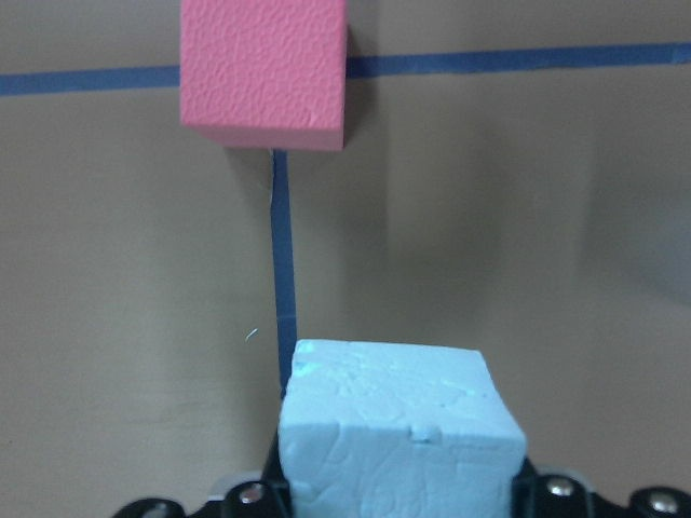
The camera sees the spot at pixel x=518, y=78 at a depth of 24.0 centimetres.
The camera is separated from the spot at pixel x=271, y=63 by 18.0 centimetres.
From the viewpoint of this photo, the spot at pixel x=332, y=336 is 25.2 centimetres away.
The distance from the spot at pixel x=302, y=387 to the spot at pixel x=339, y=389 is 1.0 centimetres.
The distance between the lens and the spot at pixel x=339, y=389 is 13.6 centimetres.
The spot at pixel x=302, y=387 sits 13.6 centimetres from the camera.
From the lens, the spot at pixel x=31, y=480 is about 25.8 centimetres away.
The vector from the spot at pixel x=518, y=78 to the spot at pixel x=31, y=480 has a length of 31.9 centimetres.
